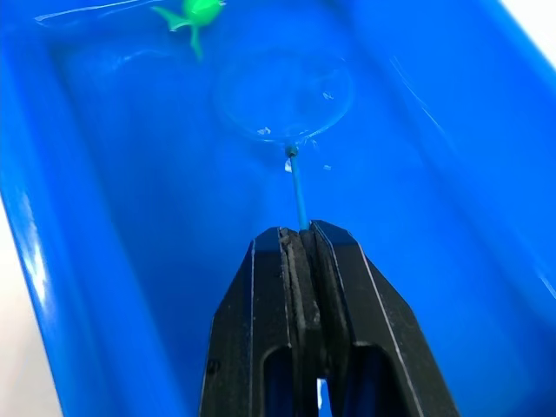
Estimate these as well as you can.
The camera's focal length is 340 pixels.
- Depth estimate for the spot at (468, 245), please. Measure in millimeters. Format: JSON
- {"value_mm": 161}
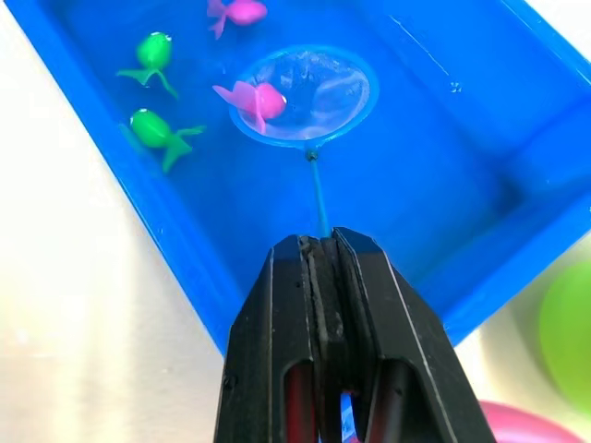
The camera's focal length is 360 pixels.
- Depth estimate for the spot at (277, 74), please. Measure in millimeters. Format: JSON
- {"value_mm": 189}
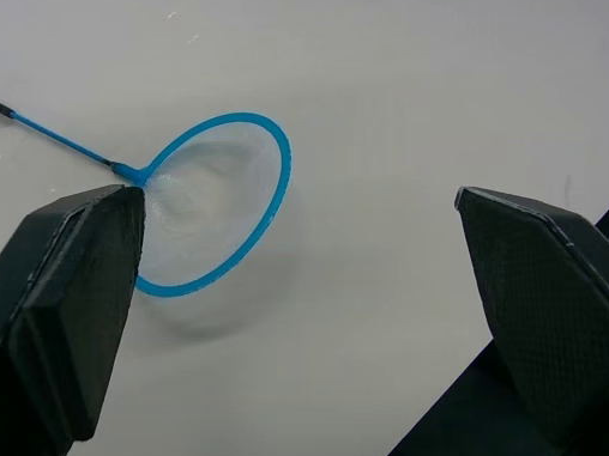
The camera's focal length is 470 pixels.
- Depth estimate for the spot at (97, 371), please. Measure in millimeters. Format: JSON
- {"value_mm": 69}
